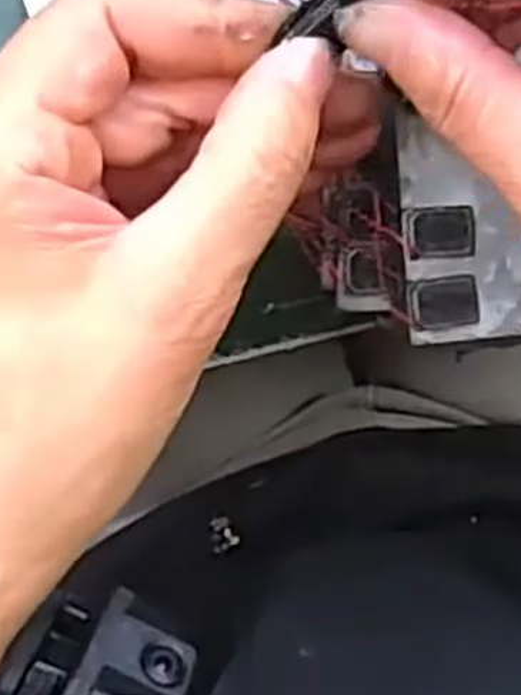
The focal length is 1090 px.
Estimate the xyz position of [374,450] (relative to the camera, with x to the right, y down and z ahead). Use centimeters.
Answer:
(4.5, 3.9, 43.0)

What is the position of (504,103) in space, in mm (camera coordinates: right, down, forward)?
(47, -47, 207)

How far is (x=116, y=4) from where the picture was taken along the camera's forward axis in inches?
8.00

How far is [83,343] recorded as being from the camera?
0.206m

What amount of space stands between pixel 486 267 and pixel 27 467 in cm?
12.7

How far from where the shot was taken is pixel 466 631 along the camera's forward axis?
28.1 cm

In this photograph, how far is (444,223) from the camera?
0.272 m

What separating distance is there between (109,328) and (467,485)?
217 millimetres

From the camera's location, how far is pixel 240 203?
0.207 m

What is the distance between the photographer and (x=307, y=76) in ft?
0.703

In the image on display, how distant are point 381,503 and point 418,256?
13.3 centimetres

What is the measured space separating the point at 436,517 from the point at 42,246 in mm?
206

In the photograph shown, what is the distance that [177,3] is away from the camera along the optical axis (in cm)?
20.8

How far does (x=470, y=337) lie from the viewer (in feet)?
0.908

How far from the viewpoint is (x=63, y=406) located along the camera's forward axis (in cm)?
20.8

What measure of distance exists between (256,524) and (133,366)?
19.3 centimetres

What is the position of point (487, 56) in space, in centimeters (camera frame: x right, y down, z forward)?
(4.4, -5.7, 20.9)

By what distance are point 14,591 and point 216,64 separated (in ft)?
0.375
